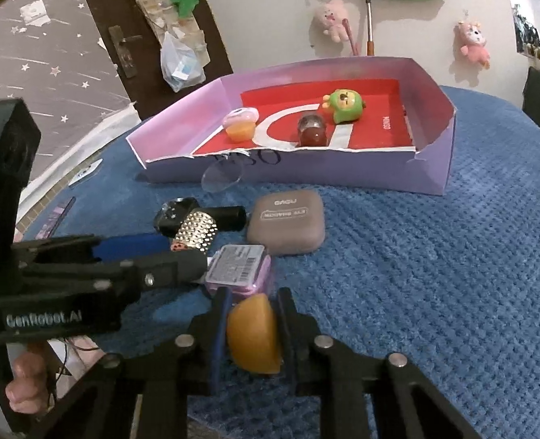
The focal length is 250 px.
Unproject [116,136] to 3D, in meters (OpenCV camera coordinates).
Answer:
(-0.530, -0.301, 0.712)

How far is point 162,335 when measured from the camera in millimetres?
129

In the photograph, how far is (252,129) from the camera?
11.26 inches

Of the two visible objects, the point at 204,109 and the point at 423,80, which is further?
the point at 204,109

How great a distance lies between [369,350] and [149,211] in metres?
0.232

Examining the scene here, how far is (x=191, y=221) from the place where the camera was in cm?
17.1

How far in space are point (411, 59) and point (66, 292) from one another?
15.42 inches

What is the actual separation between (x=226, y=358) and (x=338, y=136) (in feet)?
0.752

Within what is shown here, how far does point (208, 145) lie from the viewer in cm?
31.3

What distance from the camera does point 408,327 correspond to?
9.9 centimetres

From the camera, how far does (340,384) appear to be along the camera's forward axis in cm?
5.5

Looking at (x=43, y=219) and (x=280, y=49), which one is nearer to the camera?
(x=43, y=219)

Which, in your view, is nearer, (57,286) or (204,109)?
(57,286)

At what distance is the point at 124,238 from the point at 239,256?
8.7 cm

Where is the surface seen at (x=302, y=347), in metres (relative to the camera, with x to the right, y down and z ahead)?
(0.011, 0.043, 0.075)

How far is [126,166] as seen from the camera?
375 millimetres

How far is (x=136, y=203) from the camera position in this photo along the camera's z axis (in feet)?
0.853

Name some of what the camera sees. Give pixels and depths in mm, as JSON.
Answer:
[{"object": "green toy", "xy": [345, 105], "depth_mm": 252}, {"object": "orange dome", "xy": [254, 335], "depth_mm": 86}, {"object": "labelled pink box", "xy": [240, 271], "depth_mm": 128}, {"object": "dark ball", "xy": [312, 133], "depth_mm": 218}]
